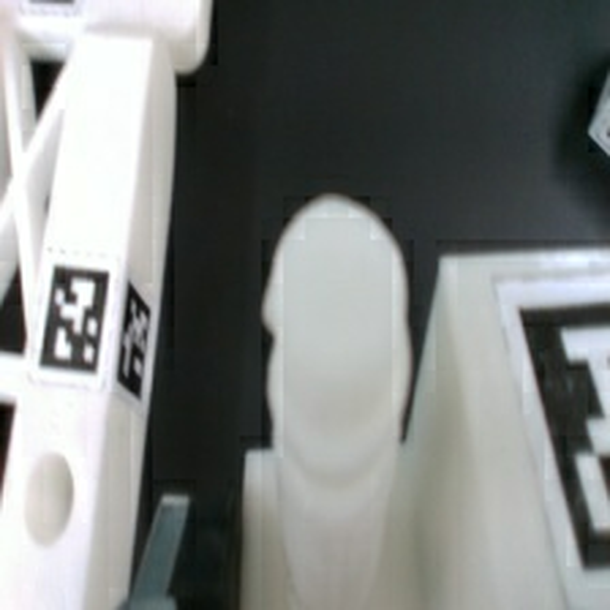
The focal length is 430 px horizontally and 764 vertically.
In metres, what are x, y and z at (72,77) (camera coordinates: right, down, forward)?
(-0.089, -0.047, 0.162)

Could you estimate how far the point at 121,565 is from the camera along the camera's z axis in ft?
0.489

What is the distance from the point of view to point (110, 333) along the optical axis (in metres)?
0.143

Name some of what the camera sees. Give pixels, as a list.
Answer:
- tagged panel (477, 428)
- rounded white bar (341, 328)

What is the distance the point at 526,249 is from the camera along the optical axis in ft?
0.568

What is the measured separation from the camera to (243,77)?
0.191 metres

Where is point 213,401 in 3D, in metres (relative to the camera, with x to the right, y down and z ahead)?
(-0.037, 0.022, 0.166)

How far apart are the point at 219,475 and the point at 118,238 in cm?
6.0

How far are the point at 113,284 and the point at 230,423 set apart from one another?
5.0 centimetres

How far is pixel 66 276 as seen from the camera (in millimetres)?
147

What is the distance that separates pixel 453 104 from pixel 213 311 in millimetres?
113

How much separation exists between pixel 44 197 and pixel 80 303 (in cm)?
4.5

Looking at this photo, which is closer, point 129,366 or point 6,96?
point 129,366

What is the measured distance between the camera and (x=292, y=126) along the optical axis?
186 mm

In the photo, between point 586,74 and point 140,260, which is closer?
point 140,260

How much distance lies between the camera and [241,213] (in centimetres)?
18.0

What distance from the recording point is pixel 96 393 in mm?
139
